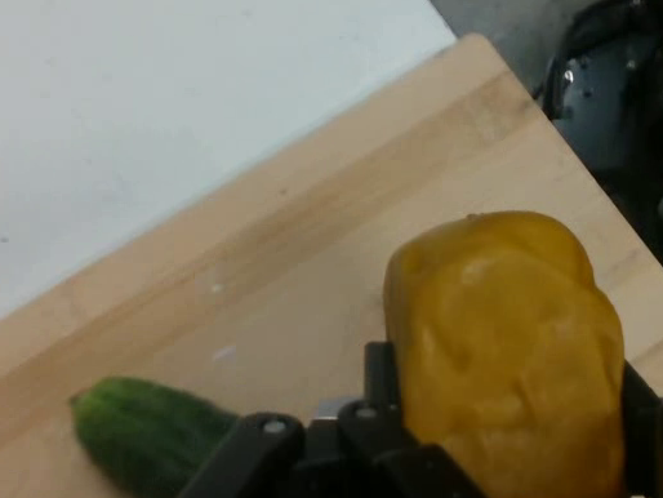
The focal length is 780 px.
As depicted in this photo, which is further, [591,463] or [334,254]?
[334,254]

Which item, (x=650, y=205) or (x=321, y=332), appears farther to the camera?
(x=650, y=205)

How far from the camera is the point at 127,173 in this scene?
13.10 inches

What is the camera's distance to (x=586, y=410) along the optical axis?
0.145m

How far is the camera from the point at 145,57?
34.7 centimetres

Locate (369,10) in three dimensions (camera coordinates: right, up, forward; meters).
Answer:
(0.017, 0.108, 0.353)

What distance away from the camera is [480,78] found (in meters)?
0.324

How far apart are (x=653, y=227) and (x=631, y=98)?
4.99 inches

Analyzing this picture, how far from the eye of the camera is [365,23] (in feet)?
1.150

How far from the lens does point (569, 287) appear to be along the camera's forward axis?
15.5cm

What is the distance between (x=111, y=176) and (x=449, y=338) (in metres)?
0.220

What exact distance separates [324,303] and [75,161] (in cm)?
12.5

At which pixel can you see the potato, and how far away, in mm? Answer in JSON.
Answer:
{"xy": [508, 351], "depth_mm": 149}

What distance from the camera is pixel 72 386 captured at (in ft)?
0.974

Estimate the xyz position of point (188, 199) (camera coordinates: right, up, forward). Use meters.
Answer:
(-0.059, 0.021, 0.329)

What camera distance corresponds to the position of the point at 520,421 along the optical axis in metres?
0.144

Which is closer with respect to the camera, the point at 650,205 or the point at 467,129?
the point at 467,129

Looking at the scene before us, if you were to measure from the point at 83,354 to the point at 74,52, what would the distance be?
136 mm
